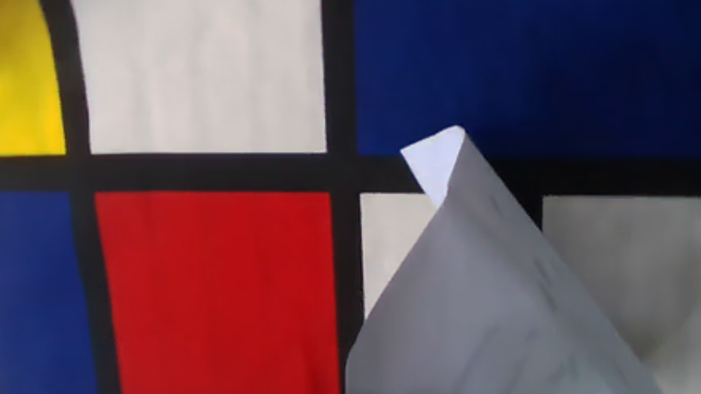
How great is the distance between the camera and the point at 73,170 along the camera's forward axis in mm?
504

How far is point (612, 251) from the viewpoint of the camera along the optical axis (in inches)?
17.75

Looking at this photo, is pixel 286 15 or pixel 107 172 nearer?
pixel 286 15

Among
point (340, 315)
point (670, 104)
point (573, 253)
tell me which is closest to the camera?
point (670, 104)

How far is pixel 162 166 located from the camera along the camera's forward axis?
492 mm

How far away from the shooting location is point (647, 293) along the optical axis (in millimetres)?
453

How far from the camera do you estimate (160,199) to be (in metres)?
0.50

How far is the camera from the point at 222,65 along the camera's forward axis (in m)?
0.47

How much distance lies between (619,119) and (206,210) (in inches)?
10.77

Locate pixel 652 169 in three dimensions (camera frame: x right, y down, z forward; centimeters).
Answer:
(18.4, -1.7, 43.6)

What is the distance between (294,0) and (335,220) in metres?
0.14

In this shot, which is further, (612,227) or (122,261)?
(122,261)

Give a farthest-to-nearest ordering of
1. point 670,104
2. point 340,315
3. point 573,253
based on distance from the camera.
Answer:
point 340,315, point 573,253, point 670,104

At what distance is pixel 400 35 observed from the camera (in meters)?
0.45

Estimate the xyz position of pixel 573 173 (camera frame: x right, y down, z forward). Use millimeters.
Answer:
(139, -14, 445)

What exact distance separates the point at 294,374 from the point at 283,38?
232 mm

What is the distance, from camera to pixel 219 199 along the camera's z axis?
49.0 centimetres

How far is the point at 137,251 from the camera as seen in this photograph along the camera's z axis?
0.51m

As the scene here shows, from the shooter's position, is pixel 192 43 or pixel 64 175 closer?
pixel 192 43

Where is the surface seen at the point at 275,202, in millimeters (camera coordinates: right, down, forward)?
(-51, 4, 484)

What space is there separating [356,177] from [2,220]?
261mm

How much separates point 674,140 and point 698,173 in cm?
2.5

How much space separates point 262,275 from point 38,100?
0.634ft
